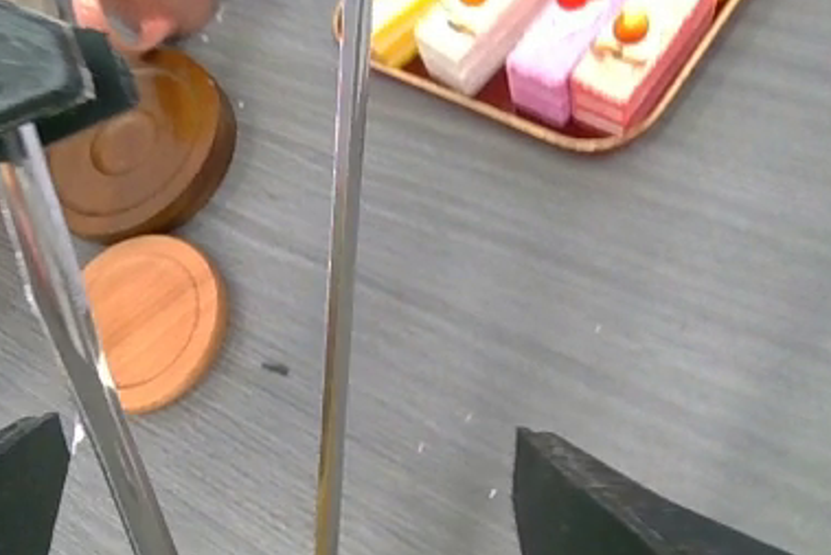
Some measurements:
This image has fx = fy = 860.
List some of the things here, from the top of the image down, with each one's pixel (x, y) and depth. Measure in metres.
dark brown wooden coaster: [152, 167], 0.424 m
light brown wooden coaster: [158, 303], 0.404 m

